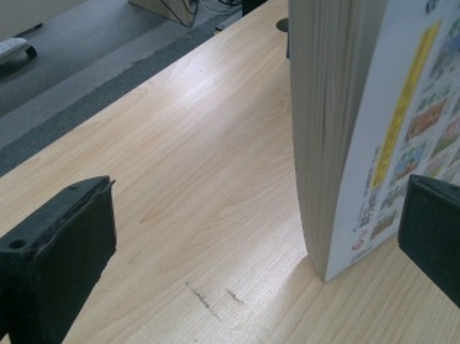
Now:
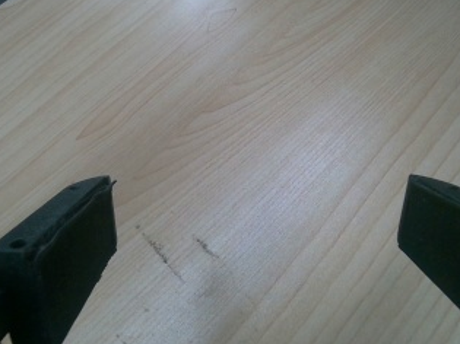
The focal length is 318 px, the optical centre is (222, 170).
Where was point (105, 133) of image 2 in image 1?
[161, 218]
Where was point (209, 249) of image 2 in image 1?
[237, 298]
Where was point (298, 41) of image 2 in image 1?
[289, 157]
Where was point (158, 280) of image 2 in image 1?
[203, 320]
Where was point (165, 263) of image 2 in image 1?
[207, 307]
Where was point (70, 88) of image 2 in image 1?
[134, 185]
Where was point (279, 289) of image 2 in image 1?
[285, 324]
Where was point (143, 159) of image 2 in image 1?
[189, 236]
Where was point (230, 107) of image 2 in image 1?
[246, 201]
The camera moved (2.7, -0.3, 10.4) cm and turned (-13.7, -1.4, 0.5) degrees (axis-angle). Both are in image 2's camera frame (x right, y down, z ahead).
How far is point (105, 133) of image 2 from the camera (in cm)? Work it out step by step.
Match in image 1: (161, 218)
Lens distortion: small
Without the rotation = (161, 218) rotated by (13.7, 1.4, -0.5) degrees = (170, 142)
Shift in x = 170 − 105 = 65 px
Pixels from centre = 170 − 222 = -52 px
Depth = (focal length × move right − pixels from centre × move ahead) / shift = (318 × 2.7 − (-52) × 10.4) / 65 = (858.6 − (-540.8)) / 65 = 1399.4 / 65 = 21.5 cm
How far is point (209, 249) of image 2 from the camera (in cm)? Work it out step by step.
Match in image 1: (237, 298)
Lens distortion: small
Without the rotation = (237, 298) rotated by (13.7, 1.4, -0.5) degrees = (244, 216)
Shift in x = 244 − 209 = 35 px
Pixels from centre = 244 − 222 = 22 px
Depth = (focal length × move right − pixels from centre × move ahead) / shift = (318 × 2.7 − 22 × 10.4) / 35 = (858.6 − 228.8) / 35 = 629.8 / 35 = 18.0 cm
